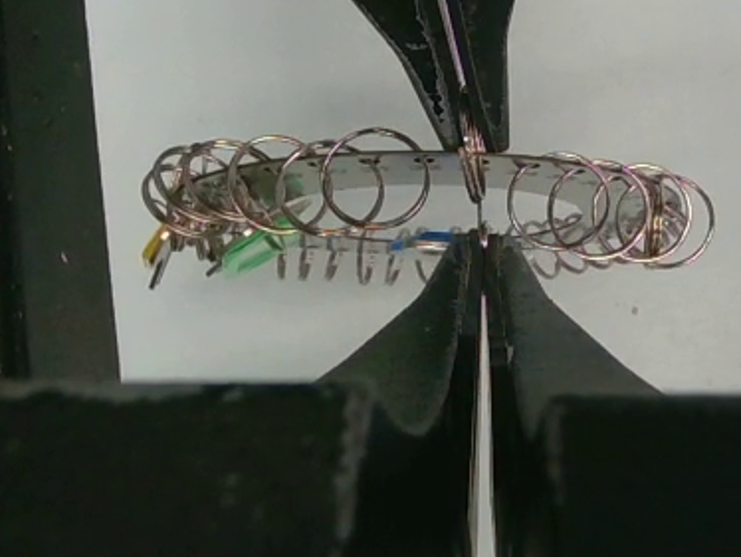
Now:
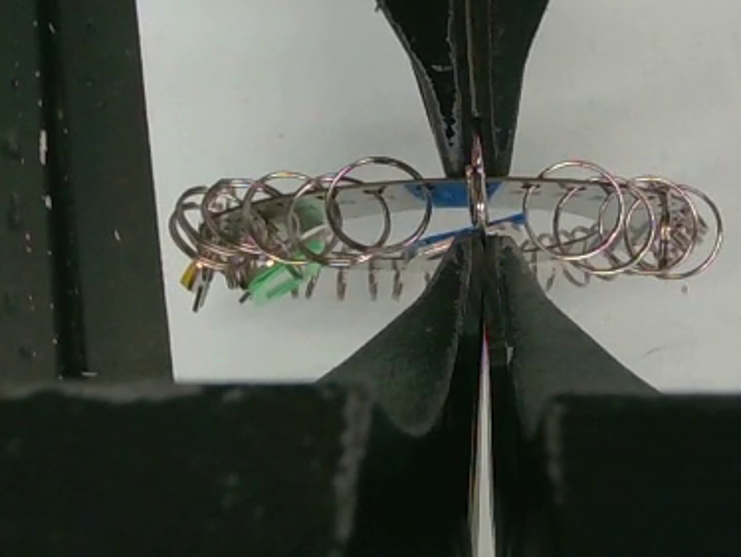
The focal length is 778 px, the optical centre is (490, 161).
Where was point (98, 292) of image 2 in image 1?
[44, 317]
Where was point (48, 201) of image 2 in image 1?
out of view
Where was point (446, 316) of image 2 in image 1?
on the gripper
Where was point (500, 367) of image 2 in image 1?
on the gripper
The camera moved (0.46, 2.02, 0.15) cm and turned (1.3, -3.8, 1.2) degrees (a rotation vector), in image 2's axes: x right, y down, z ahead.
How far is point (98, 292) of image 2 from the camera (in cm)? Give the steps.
In image 1: (44, 317)
Lens distortion: small
Corrected for the turn = (44, 317) rotated by (-1.3, 3.8, -1.2) degrees = (112, 338)
Shift in y = 338 - 292 = 46 px
Pixels from centre = 338 - 161 = 177 px
Depth = (focal length * move down - pixels from centre * move ahead) / shift = (778 * 2.02 - 177 * 0.15) / 46 = (1571.56 - 26.55) / 46 = 1545.01 / 46 = 33.6 cm
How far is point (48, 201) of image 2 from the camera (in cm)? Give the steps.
In image 1: out of view, so can't triangulate
Depth ~ 32.9 cm
